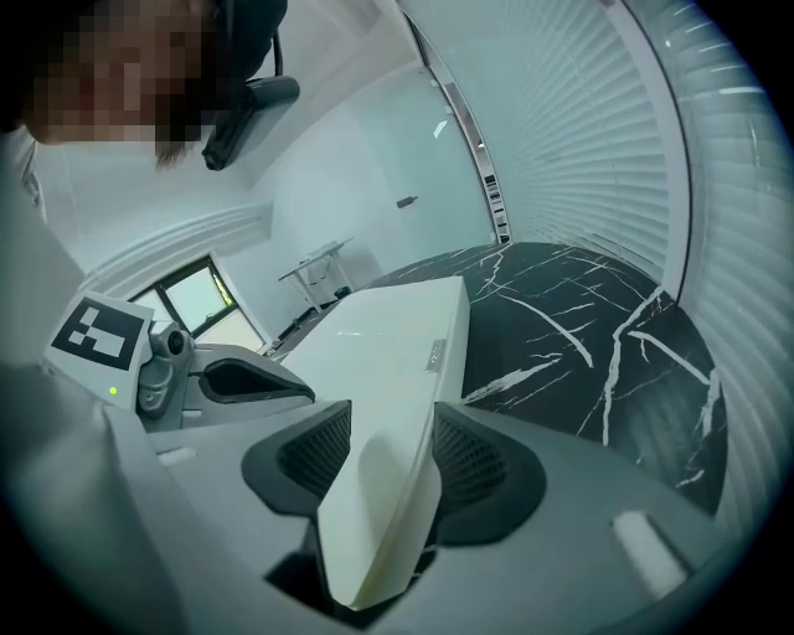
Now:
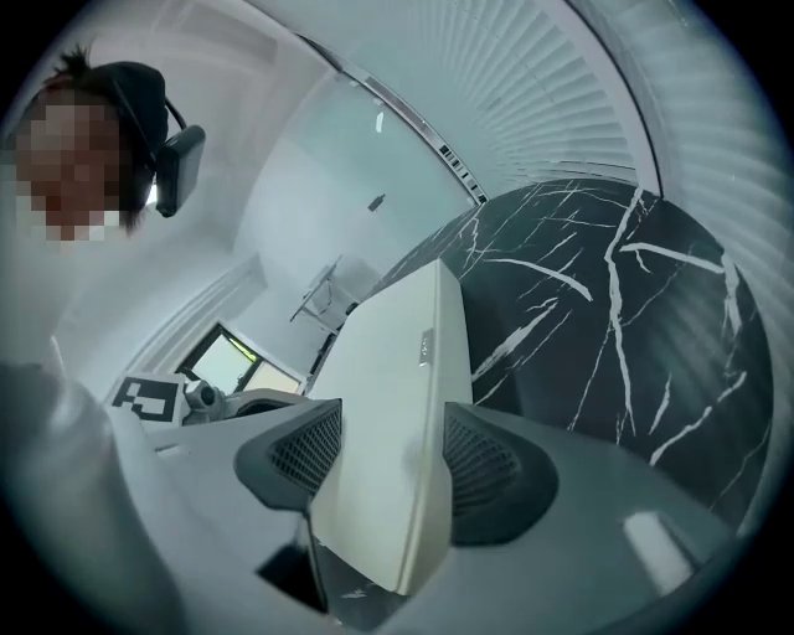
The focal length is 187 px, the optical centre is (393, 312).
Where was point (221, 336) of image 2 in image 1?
[206, 269]
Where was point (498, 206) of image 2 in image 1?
[526, 251]
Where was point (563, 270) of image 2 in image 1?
[573, 332]
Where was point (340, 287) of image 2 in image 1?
[339, 266]
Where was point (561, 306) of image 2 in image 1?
[563, 363]
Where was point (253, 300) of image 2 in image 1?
[251, 247]
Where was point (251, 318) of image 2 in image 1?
[242, 262]
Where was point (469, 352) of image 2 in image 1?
[464, 377]
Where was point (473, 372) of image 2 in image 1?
[463, 397]
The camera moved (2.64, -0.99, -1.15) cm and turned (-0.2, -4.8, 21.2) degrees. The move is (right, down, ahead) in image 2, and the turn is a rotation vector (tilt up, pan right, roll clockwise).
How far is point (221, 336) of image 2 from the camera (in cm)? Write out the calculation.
Same point in image 1: (206, 269)
Lens distortion: too large to triangulate
Estimated depth ≈ 226.1 cm
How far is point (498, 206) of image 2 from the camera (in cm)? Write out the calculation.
Same point in image 1: (526, 251)
Lens distortion: too large to triangulate
Estimated depth ≈ 35.1 cm
